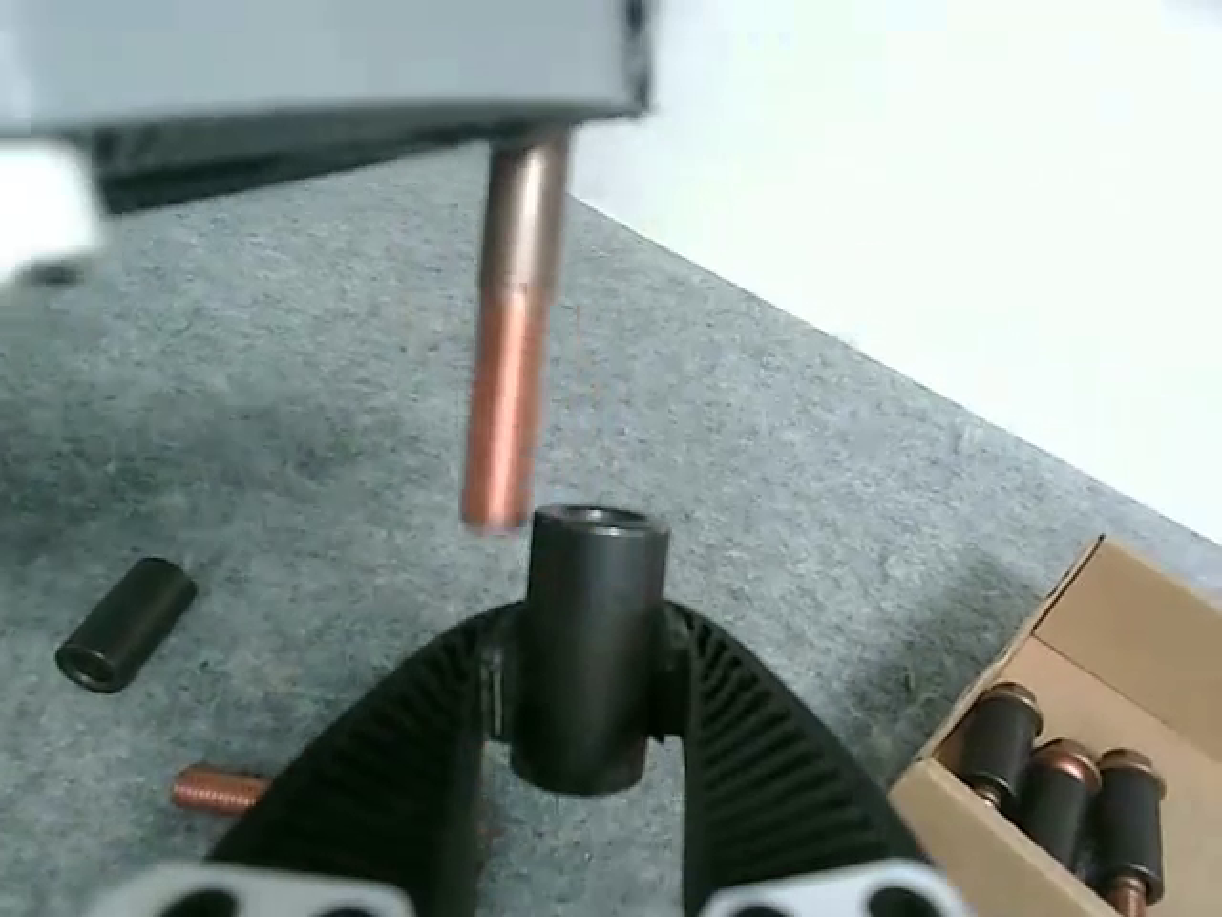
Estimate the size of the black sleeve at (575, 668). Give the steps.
Actual size ≈ 3.9 cm
Endpoints: (559, 793), (596, 507)
Apparent size = √((596 - 559)² + (793 - 507)²) = 288 px
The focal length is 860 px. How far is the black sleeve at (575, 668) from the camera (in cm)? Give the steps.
Distance = focal length · actual size / apparent size = 860 · 3.9 / 288 = 11.6 cm
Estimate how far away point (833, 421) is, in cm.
41.4
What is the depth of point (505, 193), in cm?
10.7
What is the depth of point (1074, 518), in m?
0.399
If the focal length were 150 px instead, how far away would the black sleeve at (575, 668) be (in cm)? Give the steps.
Distance = focal length · actual size / apparent size = 150 · 3.9 / 288 = 2.0 cm
